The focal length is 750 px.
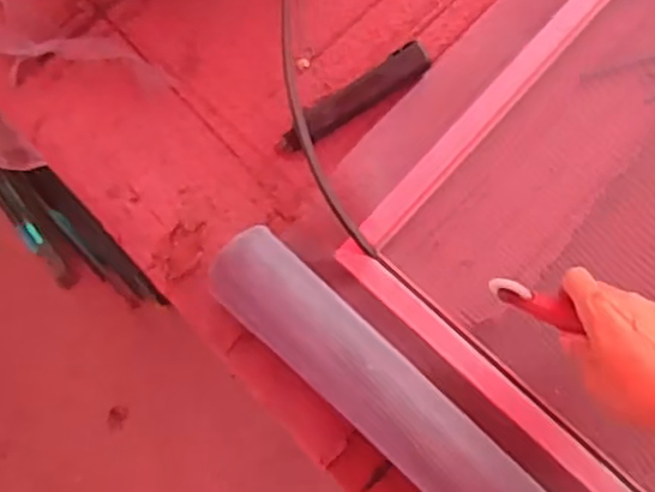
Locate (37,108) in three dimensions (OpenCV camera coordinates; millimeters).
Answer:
(-274, -137, 770)

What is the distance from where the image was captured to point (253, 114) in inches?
28.30

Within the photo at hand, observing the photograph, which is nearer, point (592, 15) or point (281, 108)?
point (592, 15)

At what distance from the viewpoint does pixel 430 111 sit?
2.156 ft

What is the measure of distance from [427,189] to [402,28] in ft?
0.534

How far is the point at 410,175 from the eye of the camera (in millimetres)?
655

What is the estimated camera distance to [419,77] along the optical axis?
66.6 cm

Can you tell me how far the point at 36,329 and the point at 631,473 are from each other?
47.08 inches

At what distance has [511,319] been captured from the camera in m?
0.615

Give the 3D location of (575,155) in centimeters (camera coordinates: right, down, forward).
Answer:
(21.7, -7.9, 62.3)

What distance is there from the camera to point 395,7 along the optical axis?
0.698 meters

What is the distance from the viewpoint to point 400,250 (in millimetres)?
649

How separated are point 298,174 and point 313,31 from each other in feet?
0.459

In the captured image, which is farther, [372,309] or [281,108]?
[281,108]

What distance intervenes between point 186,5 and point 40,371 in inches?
36.77

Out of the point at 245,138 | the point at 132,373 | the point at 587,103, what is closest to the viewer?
the point at 587,103

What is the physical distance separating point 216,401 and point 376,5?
859mm

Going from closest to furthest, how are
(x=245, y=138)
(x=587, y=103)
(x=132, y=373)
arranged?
(x=587, y=103) → (x=245, y=138) → (x=132, y=373)

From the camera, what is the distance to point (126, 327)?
4.763 feet

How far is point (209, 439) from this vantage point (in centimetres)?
136.8

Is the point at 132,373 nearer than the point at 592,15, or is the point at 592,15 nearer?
the point at 592,15

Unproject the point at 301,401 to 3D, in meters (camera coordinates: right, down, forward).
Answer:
(-0.017, 0.125, 0.644)
